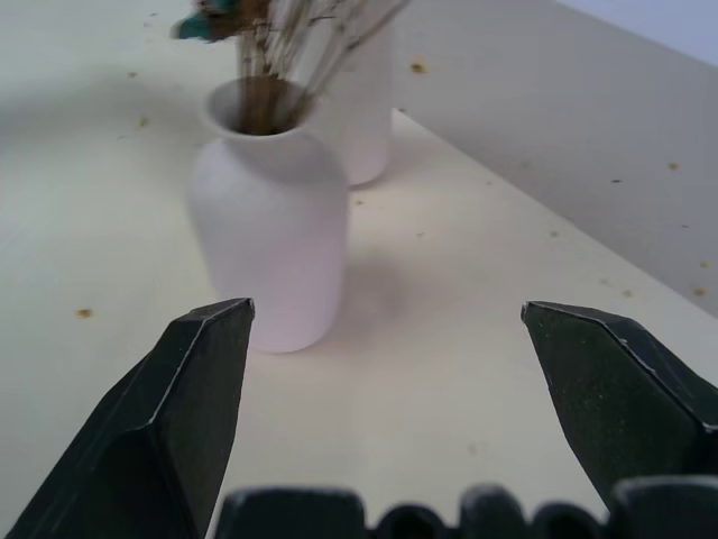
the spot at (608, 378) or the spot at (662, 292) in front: the spot at (608, 378)
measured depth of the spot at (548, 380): 9.4 cm
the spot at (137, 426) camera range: 5.8 cm
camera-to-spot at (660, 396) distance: 6.3 cm
